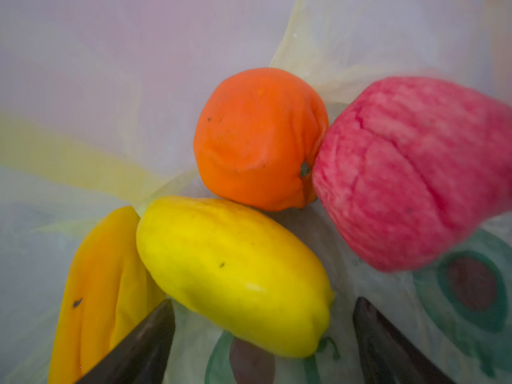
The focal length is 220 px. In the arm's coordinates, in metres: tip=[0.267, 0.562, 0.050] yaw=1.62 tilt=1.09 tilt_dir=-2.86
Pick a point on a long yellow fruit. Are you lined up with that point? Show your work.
Long yellow fruit: at (235, 276)
Spot straight below the gripper: (259, 310)
Gap right in the picture ≈ 0.000 m
Gap up in the picture ≈ 0.009 m
Picture right, in the arm's axes = (cos(yaw), sin(yaw)) = (cos(1.62), sin(1.62)) = (-0.049, 0.999)
Picture up, in the arm's axes = (-sin(yaw), cos(yaw)) = (-0.999, -0.049)
Move = gap right × picture right + gap up × picture up = 0.000 × (-0.049, 0.999) + 0.009 × (-0.999, -0.049) = (-0.009, 0.000) m
Goal = tip + move = (0.267, 0.562) + (-0.009, 0.000) = (0.258, 0.562) m
Distance to move = √((-0.009)² + 0.000²) = 0.009 m
Lined up (within 0.02 m)? 0.009 < 0.02, so yes
